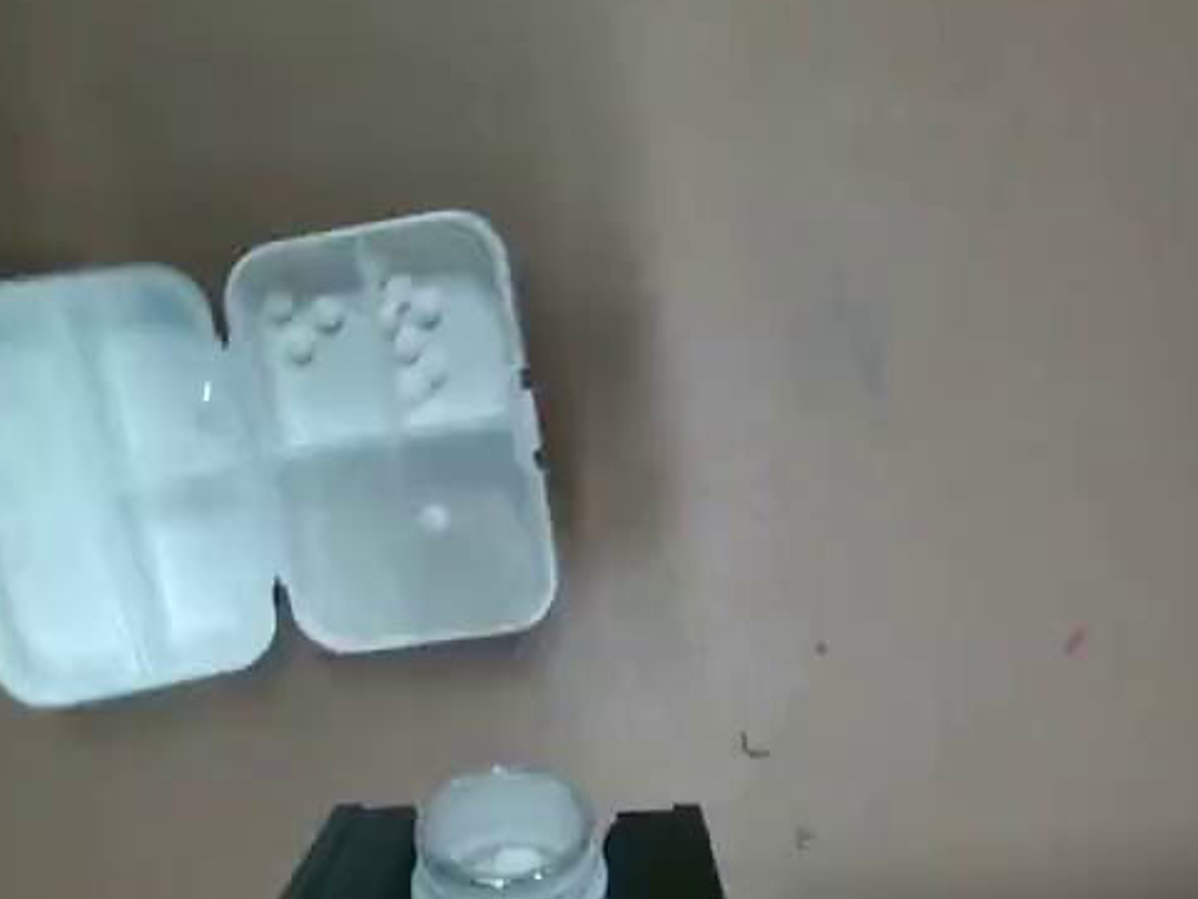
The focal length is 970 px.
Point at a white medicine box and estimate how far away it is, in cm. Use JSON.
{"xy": [140, 471], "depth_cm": 25.7}
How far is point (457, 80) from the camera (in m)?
0.253
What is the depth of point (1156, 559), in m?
0.286
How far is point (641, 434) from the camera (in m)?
0.274
